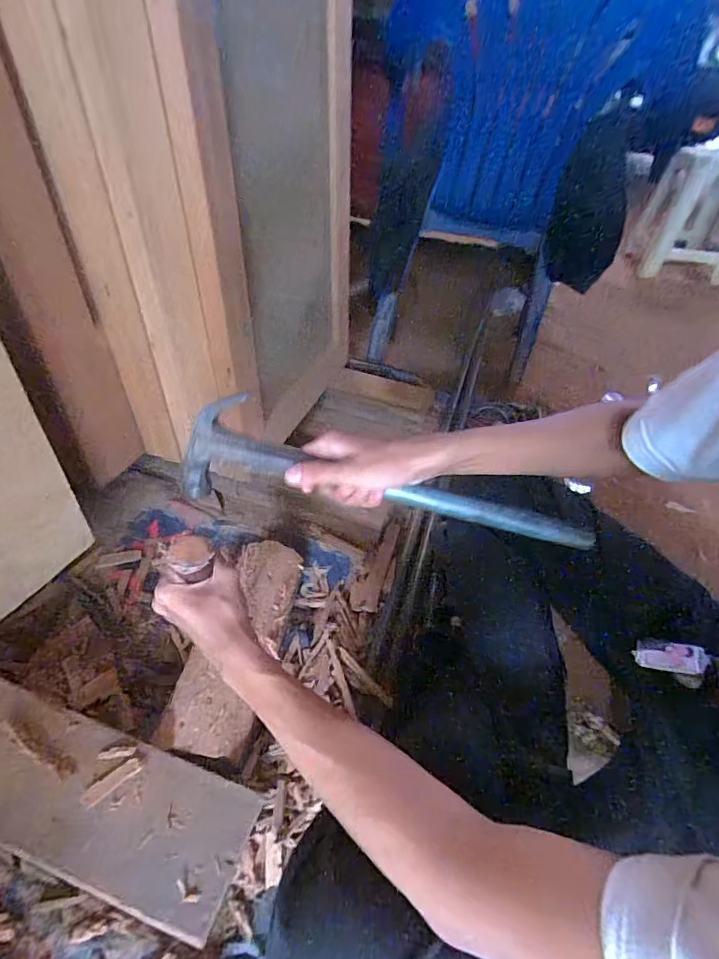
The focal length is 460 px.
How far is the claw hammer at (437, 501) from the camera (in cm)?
43.4
